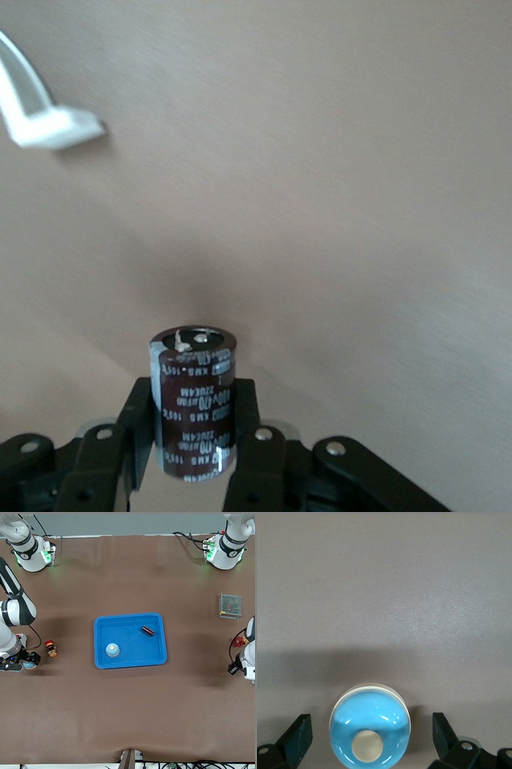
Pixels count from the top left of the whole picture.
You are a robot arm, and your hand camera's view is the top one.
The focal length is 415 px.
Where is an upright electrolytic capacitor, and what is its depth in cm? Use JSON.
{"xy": [194, 373], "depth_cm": 13.1}
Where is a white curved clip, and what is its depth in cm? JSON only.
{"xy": [15, 92], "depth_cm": 15.0}
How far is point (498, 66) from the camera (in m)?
0.157
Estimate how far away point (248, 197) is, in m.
0.173
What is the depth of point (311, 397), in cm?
18.4
